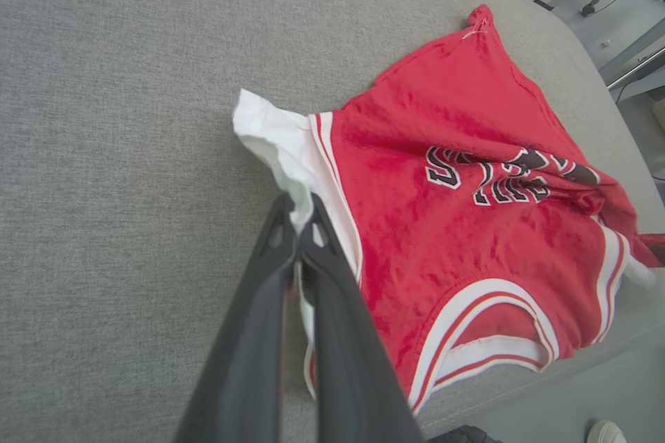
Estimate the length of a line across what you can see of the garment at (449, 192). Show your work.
True size ~ 25.0 cm
Edge pixels: (377, 79), (555, 358)
Apparent size = sqrt((555 - 377)**2 + (358 - 79)**2) = 331 px
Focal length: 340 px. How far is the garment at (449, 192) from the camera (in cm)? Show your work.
Depth = focal length * true size / apparent size = 340 * 25.0 / 331 = 25.7 cm
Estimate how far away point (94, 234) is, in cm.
15.7
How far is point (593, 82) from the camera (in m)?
0.48
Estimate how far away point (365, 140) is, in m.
0.22
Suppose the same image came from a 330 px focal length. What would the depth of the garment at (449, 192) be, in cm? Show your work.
Depth = focal length * true size / apparent size = 330 * 25.0 / 331 = 24.9 cm
